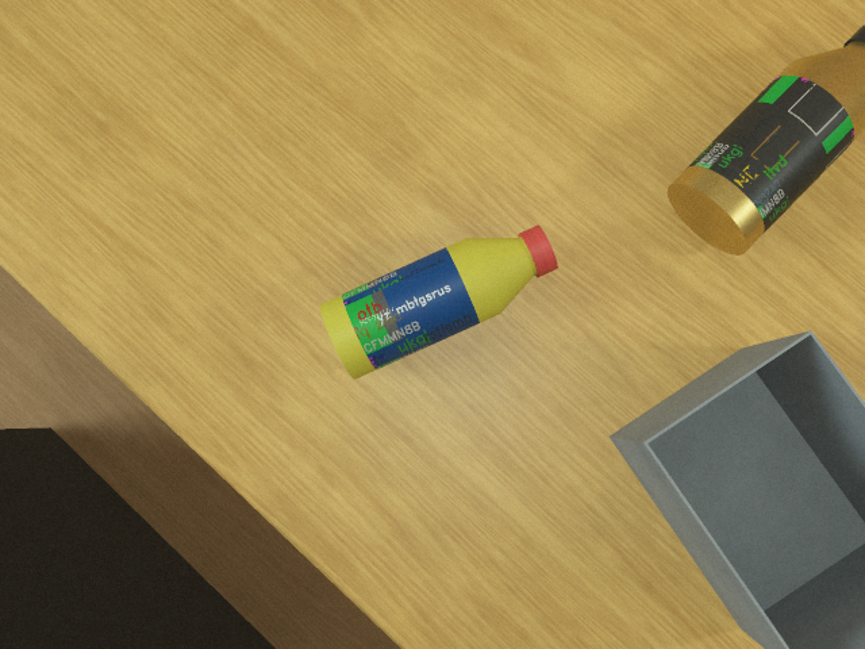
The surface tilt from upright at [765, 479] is 90 degrees.
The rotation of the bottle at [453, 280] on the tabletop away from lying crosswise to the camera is 24 degrees.
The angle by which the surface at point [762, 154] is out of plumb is 83 degrees.
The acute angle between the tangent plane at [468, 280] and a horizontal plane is 6 degrees.
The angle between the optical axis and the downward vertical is 7 degrees.
